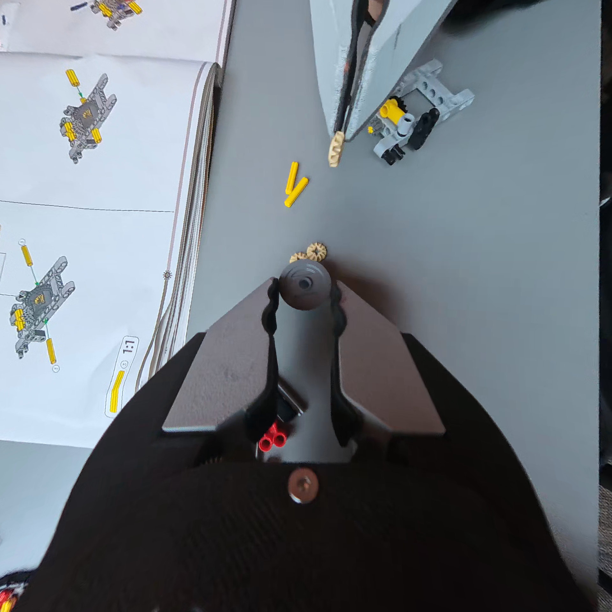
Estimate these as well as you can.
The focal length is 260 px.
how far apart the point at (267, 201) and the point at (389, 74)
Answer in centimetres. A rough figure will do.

It's about 10 cm.

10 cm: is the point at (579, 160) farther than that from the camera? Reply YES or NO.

YES

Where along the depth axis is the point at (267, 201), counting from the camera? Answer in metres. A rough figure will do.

The point at (267, 201) sits about 0.18 m away.

